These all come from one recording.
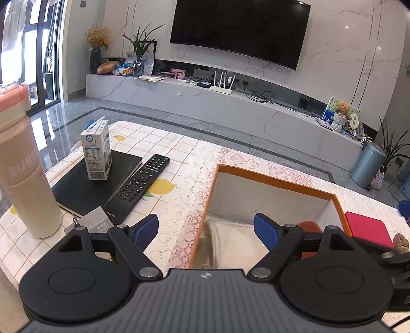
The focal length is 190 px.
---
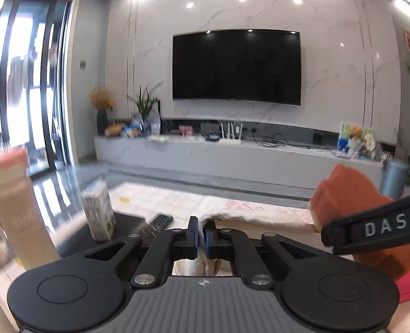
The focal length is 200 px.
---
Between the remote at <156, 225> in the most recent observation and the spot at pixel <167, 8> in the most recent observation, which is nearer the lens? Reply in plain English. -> Comparing how far the spot at pixel <167, 8> in the most recent observation and the remote at <156, 225> in the most recent observation are from the camera, the nearer is the remote at <156, 225> in the most recent observation.
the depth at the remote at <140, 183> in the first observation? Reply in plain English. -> Measured from the camera, the remote at <140, 183> in the first observation is 0.36 m away.
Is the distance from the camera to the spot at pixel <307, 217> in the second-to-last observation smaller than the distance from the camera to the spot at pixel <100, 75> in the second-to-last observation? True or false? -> true
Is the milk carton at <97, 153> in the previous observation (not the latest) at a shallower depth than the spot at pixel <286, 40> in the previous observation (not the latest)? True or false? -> true
